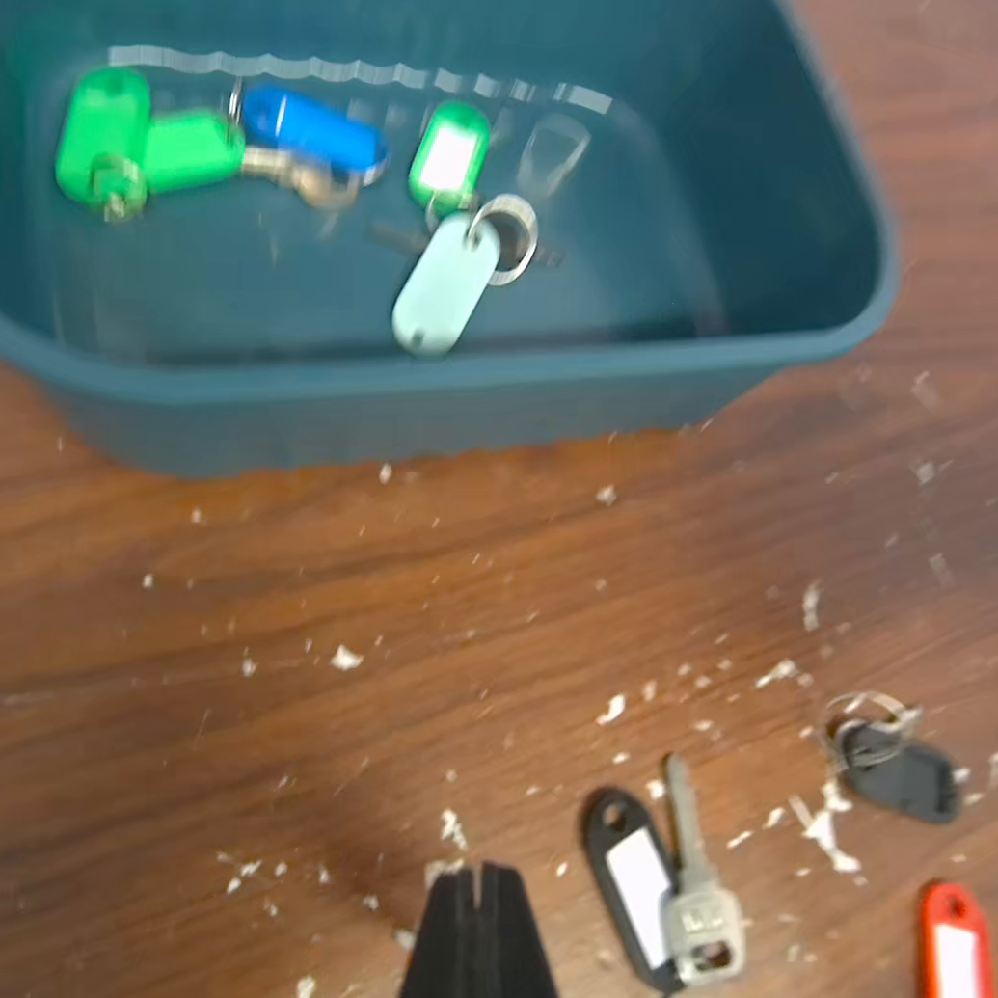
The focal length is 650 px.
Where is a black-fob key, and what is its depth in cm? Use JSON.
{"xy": [901, 778], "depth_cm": 21.1}
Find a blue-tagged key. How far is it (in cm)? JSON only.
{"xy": [290, 123], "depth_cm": 20.9}
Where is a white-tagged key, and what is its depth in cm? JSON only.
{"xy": [701, 911], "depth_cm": 17.7}
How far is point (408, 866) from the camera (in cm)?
16.2
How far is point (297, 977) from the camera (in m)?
0.149
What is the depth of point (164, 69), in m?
0.205
